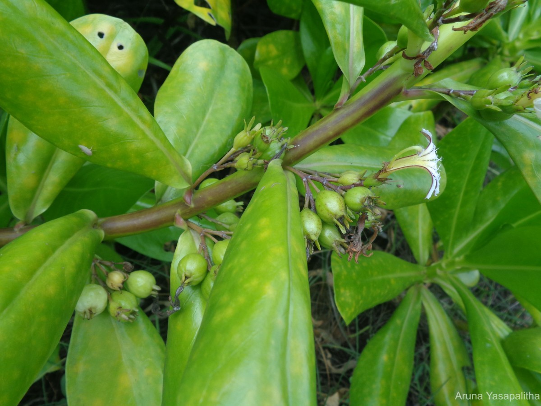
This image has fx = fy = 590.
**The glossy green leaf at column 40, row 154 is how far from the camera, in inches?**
approximately 8.7in

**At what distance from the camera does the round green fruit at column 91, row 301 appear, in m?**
approximately 0.210m

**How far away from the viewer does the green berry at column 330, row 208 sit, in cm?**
approximately 17.8cm

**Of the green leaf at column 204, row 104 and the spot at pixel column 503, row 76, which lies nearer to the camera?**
the spot at pixel column 503, row 76

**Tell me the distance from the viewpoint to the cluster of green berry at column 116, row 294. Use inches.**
approximately 8.6in

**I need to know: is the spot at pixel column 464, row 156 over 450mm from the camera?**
no

